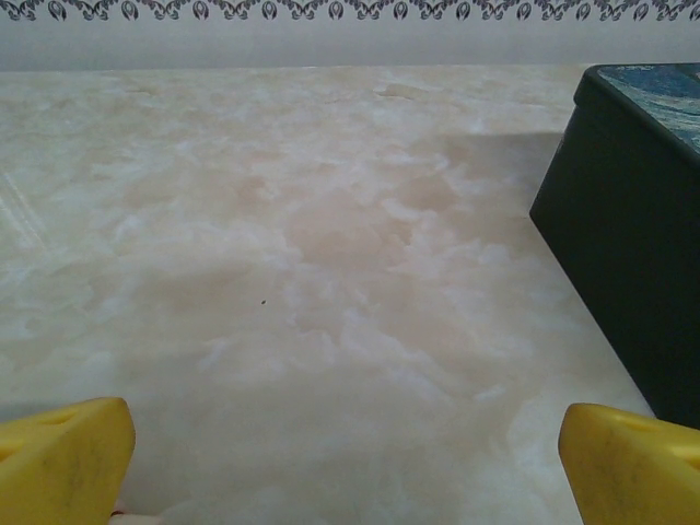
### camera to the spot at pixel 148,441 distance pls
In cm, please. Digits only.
16.0

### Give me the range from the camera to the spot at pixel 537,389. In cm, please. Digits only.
18.0

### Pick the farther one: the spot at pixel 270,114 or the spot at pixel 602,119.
spot at pixel 270,114

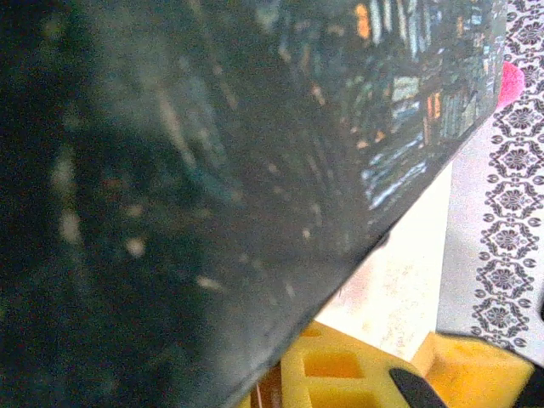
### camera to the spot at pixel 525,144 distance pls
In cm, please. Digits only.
47.9

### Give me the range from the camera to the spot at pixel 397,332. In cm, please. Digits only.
34.4

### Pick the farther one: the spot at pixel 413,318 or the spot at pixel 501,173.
spot at pixel 501,173

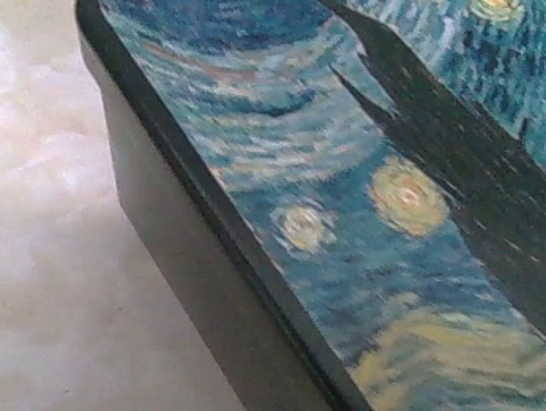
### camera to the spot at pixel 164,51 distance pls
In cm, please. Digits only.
12.7

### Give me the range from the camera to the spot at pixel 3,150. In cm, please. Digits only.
20.6

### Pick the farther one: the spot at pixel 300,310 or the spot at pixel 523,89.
spot at pixel 523,89

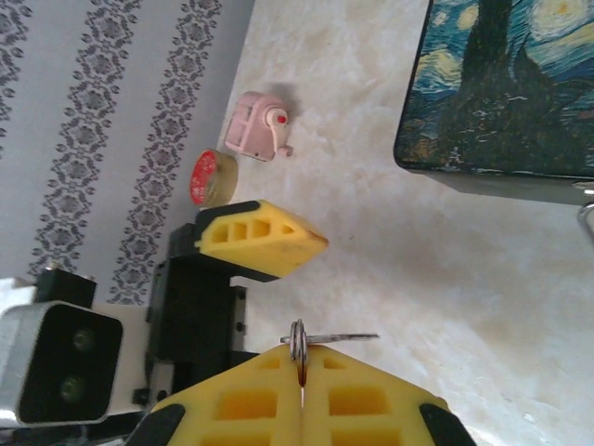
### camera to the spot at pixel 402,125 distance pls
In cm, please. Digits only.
25.5

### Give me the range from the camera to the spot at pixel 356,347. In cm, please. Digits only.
36.0

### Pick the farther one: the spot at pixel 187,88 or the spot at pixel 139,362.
spot at pixel 187,88

